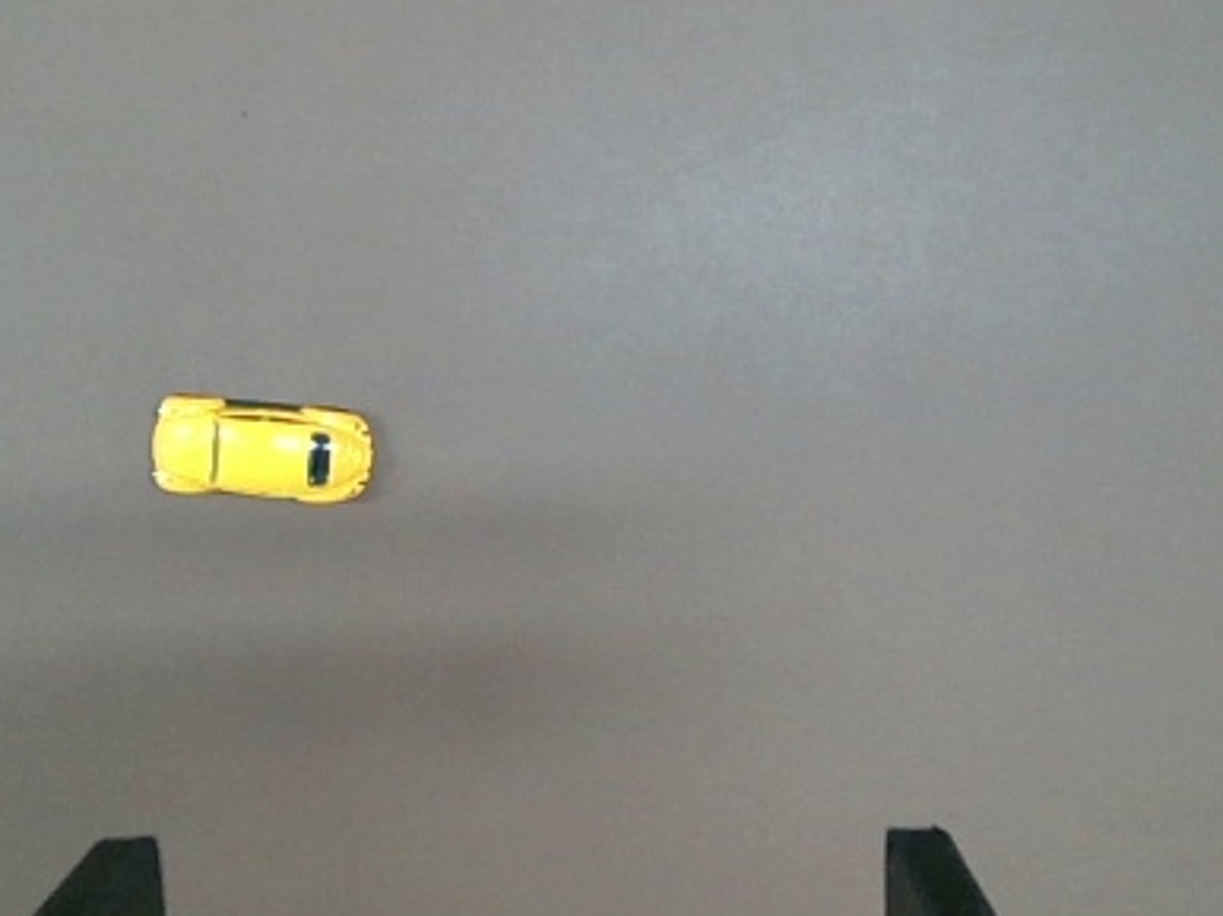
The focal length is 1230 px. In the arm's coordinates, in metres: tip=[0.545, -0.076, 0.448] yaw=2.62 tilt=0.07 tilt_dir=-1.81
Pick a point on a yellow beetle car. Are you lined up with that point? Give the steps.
Yellow beetle car: at (308, 454)
Going straight down, the gripper lands at: (599, 484)
Gap right in the image ≈ -0.135 m
Gap up in the image ≈ 0.019 m
Image right, in the arm's axes = (cos(yaw), sin(yaw)) = (cos(2.62), sin(2.62)) = (-0.867, 0.498)
Image up, in the arm's axes = (-sin(yaw), cos(yaw)) = (-0.498, -0.867)
Move = gap right · image right + gap up · image up = -0.135 · (-0.867, 0.498) + 0.019 · (-0.498, -0.867) = (0.108, -0.084) m
Target = tip + move = (0.545, -0.076) + (0.108, -0.084) = (0.653, -0.160) m
Distance to move = √(0.108² + (-0.084)²) = 0.137 m
Lined up (within 0.02 m)? 0.137 ≥ 0.02, so no
